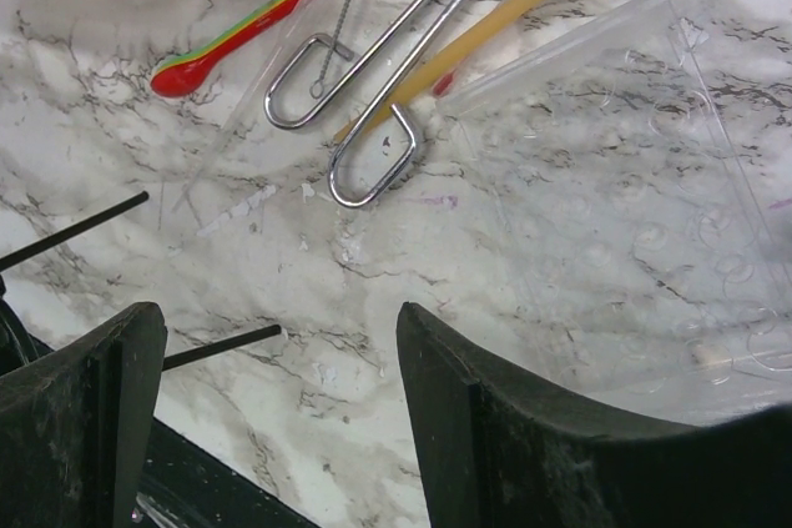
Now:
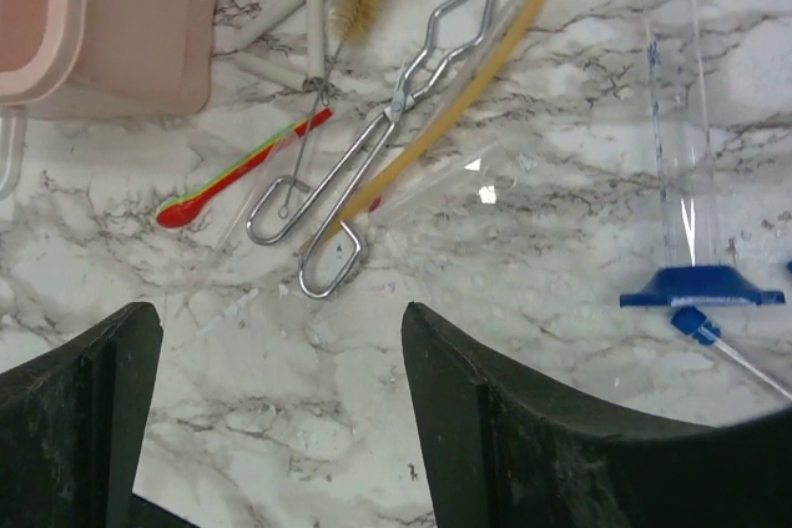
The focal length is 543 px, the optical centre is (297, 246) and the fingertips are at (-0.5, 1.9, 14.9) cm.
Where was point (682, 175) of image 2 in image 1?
out of view
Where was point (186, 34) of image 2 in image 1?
out of view
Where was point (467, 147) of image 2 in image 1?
[596, 5]
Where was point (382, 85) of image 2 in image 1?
out of view
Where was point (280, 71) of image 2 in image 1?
out of view
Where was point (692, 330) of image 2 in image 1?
out of view
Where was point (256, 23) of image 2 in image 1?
out of view
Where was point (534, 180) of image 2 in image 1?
[697, 64]
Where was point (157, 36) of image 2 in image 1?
out of view
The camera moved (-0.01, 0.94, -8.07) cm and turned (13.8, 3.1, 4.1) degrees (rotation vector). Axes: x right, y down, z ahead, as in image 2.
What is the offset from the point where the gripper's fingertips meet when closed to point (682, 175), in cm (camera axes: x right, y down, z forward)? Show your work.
In image 1: out of view, so can't triangulate
Depth ≈ 25.5 cm
Right of the camera ≈ 18.4 cm
Down from the camera ≈ -3.4 cm
From the fingertips = (right, down, depth) - fingertips = (18.4, -3.4, 25.5) - (-0.5, 1.9, 14.9) = (18.9, -5.3, 10.6) cm
Would closing now pinch that exact spot? no
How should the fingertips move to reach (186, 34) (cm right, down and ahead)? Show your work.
In image 1: out of view, so can't triangulate
Depth ≈ 33.2 cm
Right of the camera = (x - centre x) * depth / focal length = (186 - 297) * 33.2 / 543 = -6.8 cm
Down from the camera = (y - centre y) * depth / focal length = (34 - 246) * 33.2 / 543 = -13.0 cm
From the fingertips = (right, down, depth) - fingertips = (-6.8, -13.0, 33.2) - (-0.5, 1.9, 14.9) = (-6.3, -14.9, 18.3) cm
Would closing now pinch that exact spot? no
